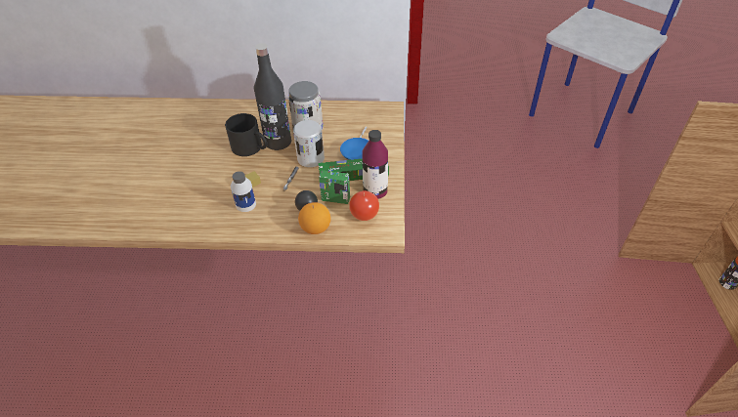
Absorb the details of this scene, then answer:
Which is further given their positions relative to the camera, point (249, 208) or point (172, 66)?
point (172, 66)

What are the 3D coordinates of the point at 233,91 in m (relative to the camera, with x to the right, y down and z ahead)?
(-0.450, -0.388, 1.845)

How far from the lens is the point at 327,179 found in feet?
4.45

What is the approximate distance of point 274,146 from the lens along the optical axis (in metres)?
1.55

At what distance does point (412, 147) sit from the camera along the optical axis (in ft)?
9.12

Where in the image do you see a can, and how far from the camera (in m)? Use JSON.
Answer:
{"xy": [309, 143], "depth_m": 1.438}

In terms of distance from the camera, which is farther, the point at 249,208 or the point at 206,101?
the point at 206,101

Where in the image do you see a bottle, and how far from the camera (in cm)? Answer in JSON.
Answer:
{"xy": [271, 103], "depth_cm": 143.9}

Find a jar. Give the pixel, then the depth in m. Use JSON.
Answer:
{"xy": [305, 103], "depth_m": 1.503}

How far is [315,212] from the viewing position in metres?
1.30

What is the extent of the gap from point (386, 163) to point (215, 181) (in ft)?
1.53

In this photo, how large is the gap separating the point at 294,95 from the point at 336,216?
1.200 feet

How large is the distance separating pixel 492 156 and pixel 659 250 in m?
0.87

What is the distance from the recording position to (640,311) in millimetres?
2111

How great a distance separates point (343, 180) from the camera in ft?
4.43

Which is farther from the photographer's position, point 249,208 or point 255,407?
point 255,407

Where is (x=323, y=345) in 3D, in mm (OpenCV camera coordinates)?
(-170, 505, 2033)

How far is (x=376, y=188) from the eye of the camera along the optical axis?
1394mm

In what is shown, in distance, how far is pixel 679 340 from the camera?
2.02 m

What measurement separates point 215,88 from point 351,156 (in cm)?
60.9
